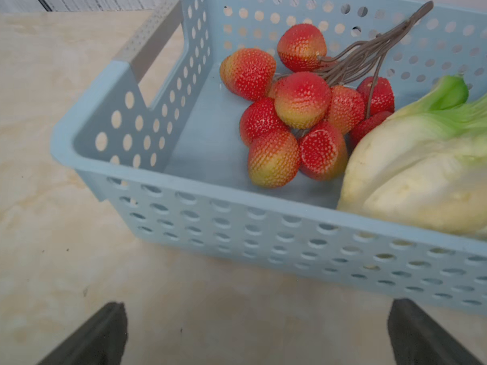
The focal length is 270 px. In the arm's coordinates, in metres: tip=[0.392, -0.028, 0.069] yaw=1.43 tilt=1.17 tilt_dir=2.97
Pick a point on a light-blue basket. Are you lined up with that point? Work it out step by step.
Light-blue basket: at (288, 242)
Going straight down, the gripper lands at: (247, 336)
Gap right in the picture ~ 0.014 m
Gap up in the picture ~ 0.026 m
Picture right, in the arm's axes = (cos(yaw), sin(yaw)) = (cos(1.43), sin(1.43)) = (0.140, 0.990)
Picture up, in the arm's axes = (-sin(yaw), cos(yaw)) = (-0.990, 0.140)
Move = gap right * picture right + gap up * picture up = 0.014 * (0.140, 0.990) + 0.026 * (-0.990, 0.140) = (-0.024, 0.018) m
Target = tip + move = (0.392, -0.028) + (-0.024, 0.018) = (0.368, -0.010) m
Distance to move = sqrt((-0.024)**2 + 0.018**2) = 0.030 m
Lined up (within 0.02 m)? 0.030 >= 0.02, so no
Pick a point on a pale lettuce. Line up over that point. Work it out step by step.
Pale lettuce: at (464, 164)
Going straight down, the gripper lands at: (247, 336)
Gap right in the picture ~ 0.105 m
Gap up in the picture ~ 0.062 m
Picture right, in the arm's axes = (cos(yaw), sin(yaw)) = (cos(1.43), sin(1.43)) = (0.140, 0.990)
Picture up, in the arm's axes = (-sin(yaw), cos(yaw)) = (-0.990, 0.140)
Move = gap right * picture right + gap up * picture up = 0.105 * (0.140, 0.990) + 0.062 * (-0.990, 0.140) = (-0.047, 0.113) m
Target = tip + move = (0.392, -0.028) + (-0.047, 0.113) = (0.345, 0.085) m
Distance to move = sqrt((-0.047)**2 + 0.113**2) = 0.122 m
Lined up before the move (within 0.02 m)? 0.122 >= 0.02, so no
